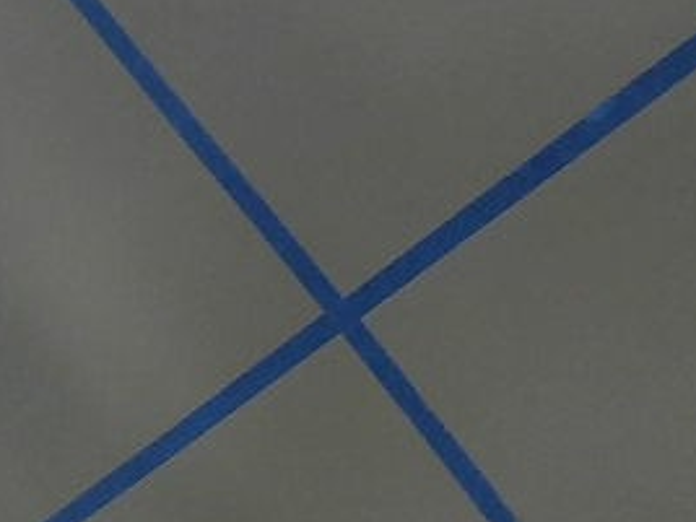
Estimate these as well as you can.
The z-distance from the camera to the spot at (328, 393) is 48.7 centimeters.
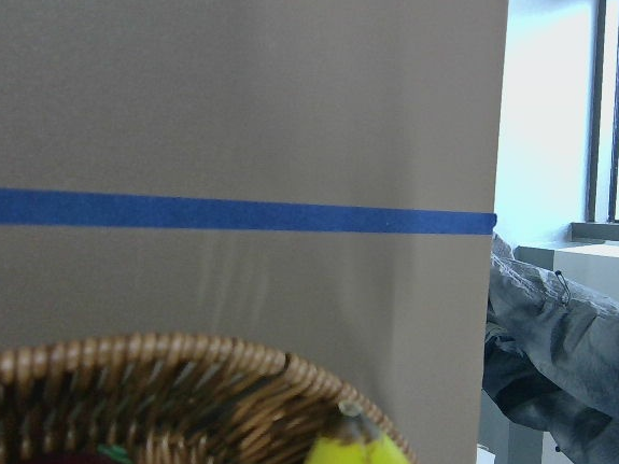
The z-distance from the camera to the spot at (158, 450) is 15.7 centimeters.
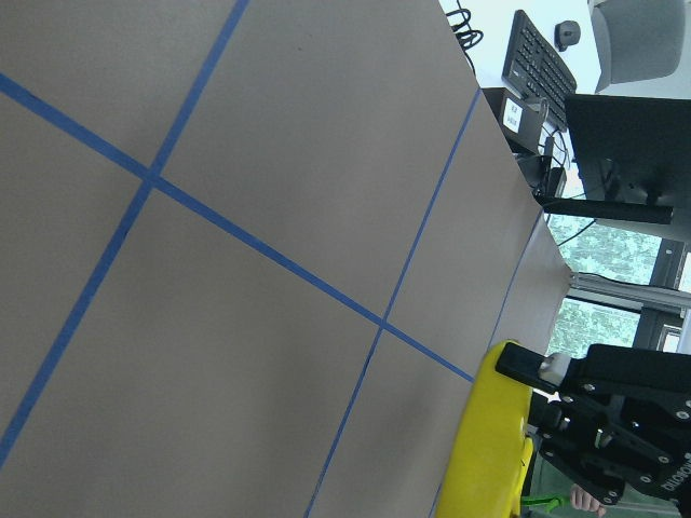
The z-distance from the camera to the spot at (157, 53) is 38.0 centimeters.
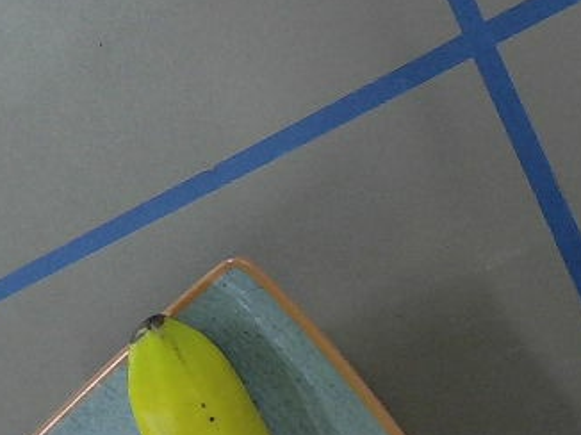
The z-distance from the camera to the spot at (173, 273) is 39.2 centimeters.
